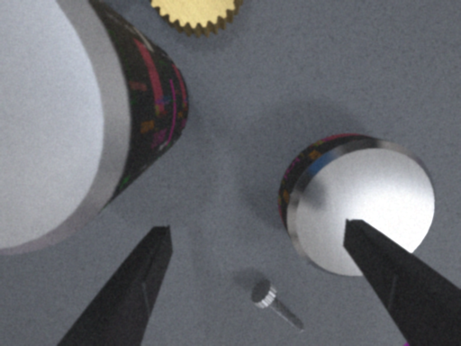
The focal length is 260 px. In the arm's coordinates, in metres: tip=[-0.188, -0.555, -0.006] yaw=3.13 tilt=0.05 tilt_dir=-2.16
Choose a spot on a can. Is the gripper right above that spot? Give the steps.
Can: pixel (354, 191)
Going straight down, the gripper lands at: (247, 194)
Gap right in the picture ≈ 0.055 m
Gap up in the picture ≈ 0.013 m
Picture right, in the arm's axes = (cos(yaw), sin(yaw)) = (cos(3.13), sin(3.13)) = (-1.000, 0.012)
Picture up, in the arm's axes = (-sin(yaw), cos(yaw)) = (-0.012, -1.000)
Move = gap right × picture right + gap up × picture up = 0.055 × (-1.000, 0.012) + 0.013 × (-0.012, -1.000) = (-0.055, -0.012) m
New position = tip + move = (-0.188, -0.555) + (-0.055, -0.012) = (-0.243, -0.567) m
Length of the move = √((-0.055)² + (-0.012)²) = 0.056 m
Lined up (within 0.02 m)? 0.056 ≥ 0.02, so no
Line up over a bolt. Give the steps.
Bolt: pixel (266, 297)
Going straight down, the gripper lands at: (247, 194)
Gap right in the picture ≈ 0.010 m
Gap up in the picture ≈ -0.069 m
Picture right, in the arm's axes = (cos(yaw), sin(yaw)) = (cos(3.13), sin(3.13)) = (-1.000, 0.012)
Picture up, in the arm's axes = (-sin(yaw), cos(yaw)) = (-0.012, -1.000)
Move = gap right × picture right + gap up × picture up = 0.010 × (-1.000, 0.012) + (-0.069) × (-0.012, -1.000) = (-0.009, 0.069) m
New position = tip + move = (-0.188, -0.555) + (-0.009, 0.069) = (-0.197, -0.486) m
Length of the move = √((-0.009)² + 0.069²) = 0.070 m
Lined up before moving (within 0.02 m)? 0.070 ≥ 0.02, so no
